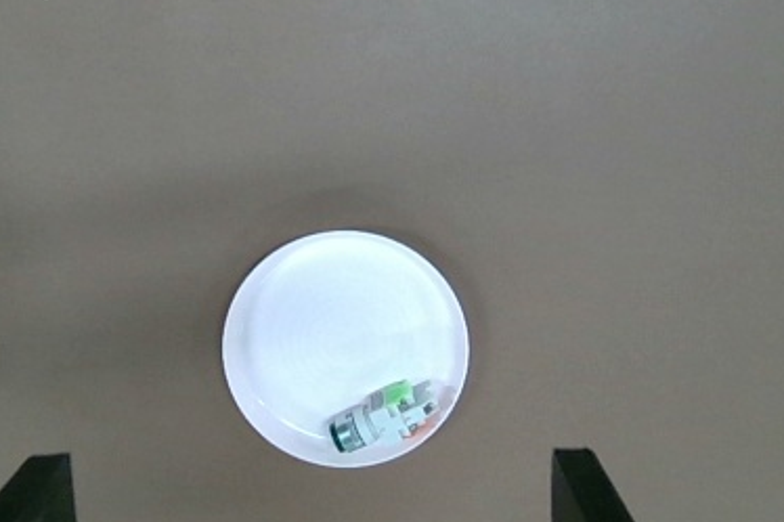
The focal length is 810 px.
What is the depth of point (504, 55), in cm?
59.3
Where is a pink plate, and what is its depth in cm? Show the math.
Location: (323, 305)
Opposite edges: (223, 350), (468, 350)
Span in the image = 468 - 223 = 245 px
True span: about 18.4 cm
Distance from the camera = focal length * true span / span in the image = 810 * 18.4 / 245 = 60.8 cm
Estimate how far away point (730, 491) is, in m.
0.633
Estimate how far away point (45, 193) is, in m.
0.611
